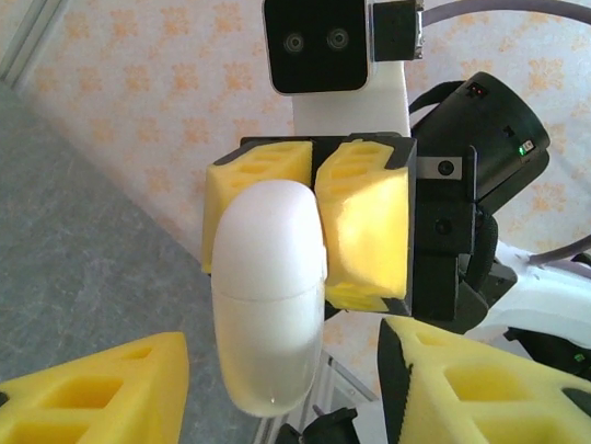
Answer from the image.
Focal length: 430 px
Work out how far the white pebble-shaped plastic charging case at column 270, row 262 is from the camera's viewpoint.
7.8 centimetres
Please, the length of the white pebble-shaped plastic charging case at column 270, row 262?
4.7 centimetres
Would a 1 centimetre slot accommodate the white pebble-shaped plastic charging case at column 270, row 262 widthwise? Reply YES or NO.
NO
